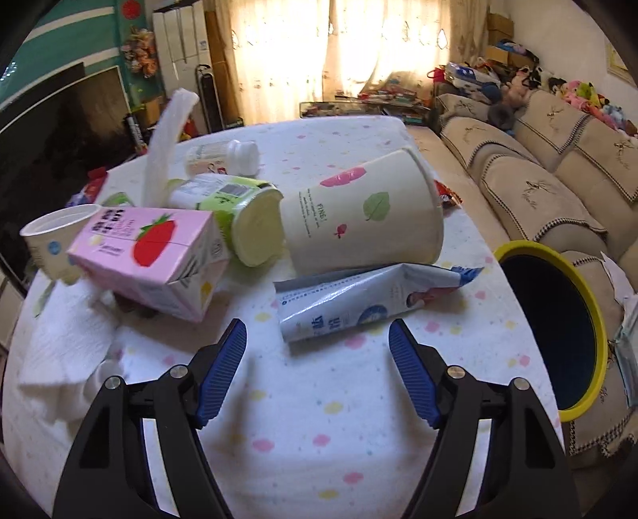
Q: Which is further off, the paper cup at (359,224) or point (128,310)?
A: point (128,310)
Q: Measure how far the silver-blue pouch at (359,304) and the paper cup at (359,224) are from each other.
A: 1.6 inches
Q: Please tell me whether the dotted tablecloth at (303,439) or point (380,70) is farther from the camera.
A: point (380,70)
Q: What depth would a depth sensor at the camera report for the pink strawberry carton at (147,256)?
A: 3.9 inches
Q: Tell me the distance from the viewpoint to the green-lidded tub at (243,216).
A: 5.4 inches
